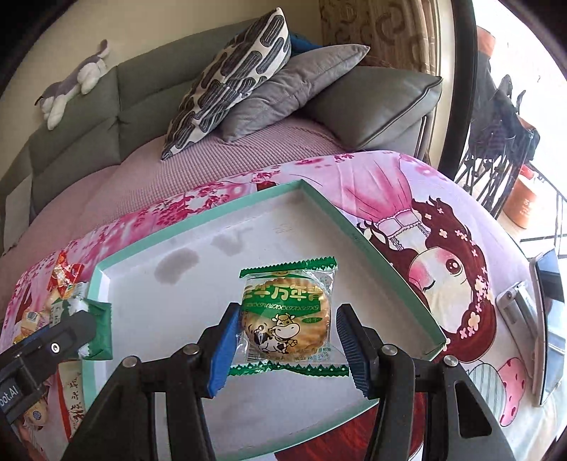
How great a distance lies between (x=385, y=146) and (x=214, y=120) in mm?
379

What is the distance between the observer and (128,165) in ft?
1.711

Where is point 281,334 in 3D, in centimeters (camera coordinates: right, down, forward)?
(-0.3, 4.2, 10.4)

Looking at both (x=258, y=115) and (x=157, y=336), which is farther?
(x=258, y=115)

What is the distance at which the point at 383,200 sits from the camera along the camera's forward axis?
10.28 inches

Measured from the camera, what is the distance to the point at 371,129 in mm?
366

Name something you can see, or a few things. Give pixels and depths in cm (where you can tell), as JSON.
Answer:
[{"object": "pink cartoon-girl cloth", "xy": [408, 184], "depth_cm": 28.1}, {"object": "plush animal", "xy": [71, 85]}]

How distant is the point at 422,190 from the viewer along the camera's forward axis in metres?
0.270

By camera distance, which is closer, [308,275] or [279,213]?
[308,275]

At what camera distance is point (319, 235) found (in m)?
0.226

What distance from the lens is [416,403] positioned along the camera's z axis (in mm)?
113

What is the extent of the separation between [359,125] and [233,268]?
0.373 meters

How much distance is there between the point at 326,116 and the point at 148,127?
0.732m

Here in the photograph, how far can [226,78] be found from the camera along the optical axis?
1.057 ft

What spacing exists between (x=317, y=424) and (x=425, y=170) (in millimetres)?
401

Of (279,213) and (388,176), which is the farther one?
(388,176)

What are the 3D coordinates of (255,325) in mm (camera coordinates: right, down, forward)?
(-17, 39, 108)

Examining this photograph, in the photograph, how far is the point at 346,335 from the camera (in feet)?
0.311
